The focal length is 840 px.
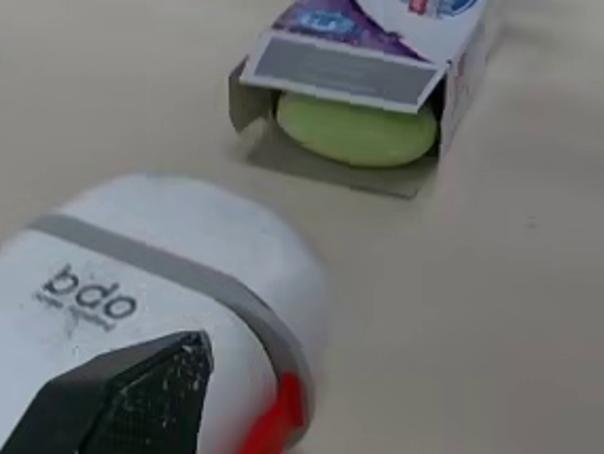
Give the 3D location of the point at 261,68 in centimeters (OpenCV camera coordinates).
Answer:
(-1.1, -4.6, 25.6)

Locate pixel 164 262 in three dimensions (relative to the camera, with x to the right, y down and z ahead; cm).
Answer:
(-2.5, 0.7, 16.2)

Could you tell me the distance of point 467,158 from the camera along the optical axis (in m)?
0.27

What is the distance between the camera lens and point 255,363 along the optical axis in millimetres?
149

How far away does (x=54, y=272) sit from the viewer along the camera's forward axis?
0.529ft

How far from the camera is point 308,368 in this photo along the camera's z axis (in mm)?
160

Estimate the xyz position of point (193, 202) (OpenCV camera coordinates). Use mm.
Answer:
(-22, -5, 178)

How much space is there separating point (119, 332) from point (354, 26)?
15.2cm

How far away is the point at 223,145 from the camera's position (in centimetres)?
27.5

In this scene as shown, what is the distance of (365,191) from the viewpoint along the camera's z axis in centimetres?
25.7

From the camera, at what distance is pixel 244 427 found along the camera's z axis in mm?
146

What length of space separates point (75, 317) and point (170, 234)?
27 mm

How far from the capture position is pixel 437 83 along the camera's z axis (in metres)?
0.25

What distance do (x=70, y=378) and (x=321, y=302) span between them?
9.4cm

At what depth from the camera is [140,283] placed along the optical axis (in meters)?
0.16

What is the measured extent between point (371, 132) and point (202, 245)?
99 millimetres
